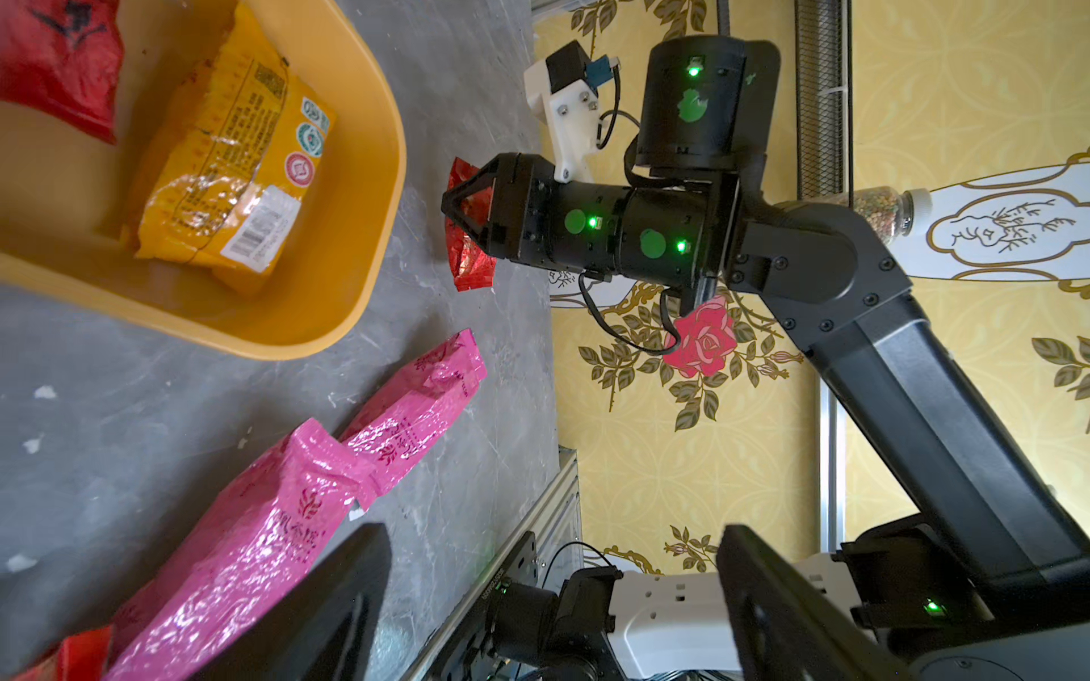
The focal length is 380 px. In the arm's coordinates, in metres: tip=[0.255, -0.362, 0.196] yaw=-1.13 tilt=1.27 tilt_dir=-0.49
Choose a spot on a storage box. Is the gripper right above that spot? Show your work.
Storage box: pixel (365, 194)
Going straight down, the gripper lands at: (134, 480)
Gap right in the picture ≈ 0.060 m
Gap up in the picture ≈ 0.140 m
Picture right, in the arm's axes = (cos(yaw), sin(yaw)) = (cos(-1.13), sin(-1.13)) = (0.427, -0.904)
Picture up, in the arm's axes = (-sin(yaw), cos(yaw)) = (0.904, 0.427)
Move = gap right × picture right + gap up × picture up = 0.060 × (0.427, -0.904) + 0.140 × (0.904, 0.427) = (0.152, 0.006) m
Goal = tip + move = (0.255, -0.362) + (0.152, 0.006) = (0.407, -0.356) m
Distance to move = √(0.152² + 0.006²) = 0.152 m
Lined up (within 0.02 m)? 0.152 ≥ 0.02, so no
